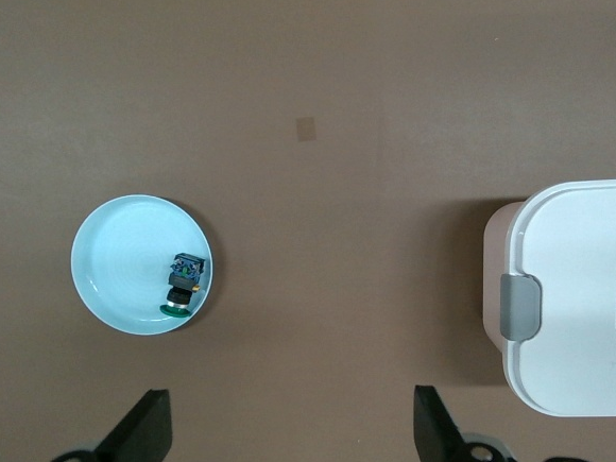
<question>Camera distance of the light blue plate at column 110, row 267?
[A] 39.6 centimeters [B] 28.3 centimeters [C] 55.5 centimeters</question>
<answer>C</answer>
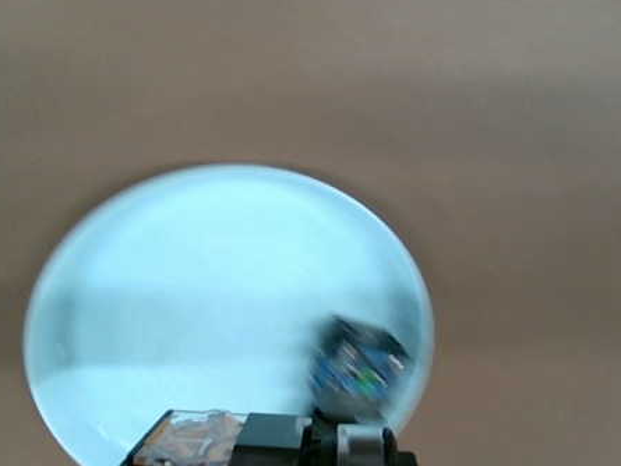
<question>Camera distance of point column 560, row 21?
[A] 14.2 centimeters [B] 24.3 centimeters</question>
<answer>B</answer>
